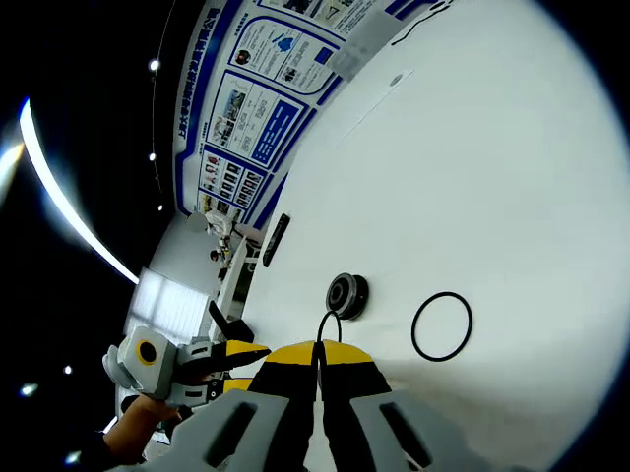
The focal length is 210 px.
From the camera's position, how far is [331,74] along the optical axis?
61.69 inches

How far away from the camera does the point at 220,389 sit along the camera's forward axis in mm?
145

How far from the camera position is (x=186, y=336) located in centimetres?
321.9

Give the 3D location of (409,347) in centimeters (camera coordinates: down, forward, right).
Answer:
(7.1, 11.9, 6.1)

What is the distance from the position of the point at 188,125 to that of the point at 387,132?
304.9cm

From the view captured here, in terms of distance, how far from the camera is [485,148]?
11.1cm

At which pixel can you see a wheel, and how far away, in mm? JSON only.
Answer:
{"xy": [346, 295], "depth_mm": 176}

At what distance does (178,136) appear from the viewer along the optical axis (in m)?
2.279

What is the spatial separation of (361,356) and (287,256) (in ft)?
1.227

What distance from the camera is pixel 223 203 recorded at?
3541 millimetres

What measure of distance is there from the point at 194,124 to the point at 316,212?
2.887m

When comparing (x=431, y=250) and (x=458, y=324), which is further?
(x=431, y=250)

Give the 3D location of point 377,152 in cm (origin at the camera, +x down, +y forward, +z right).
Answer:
(-13.0, 27.1, 8.4)

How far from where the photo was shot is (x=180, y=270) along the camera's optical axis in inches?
143.68

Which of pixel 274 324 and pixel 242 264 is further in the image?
pixel 242 264

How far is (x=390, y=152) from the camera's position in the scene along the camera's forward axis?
239 mm

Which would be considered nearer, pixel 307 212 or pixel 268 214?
pixel 307 212

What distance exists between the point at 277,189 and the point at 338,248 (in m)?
3.068
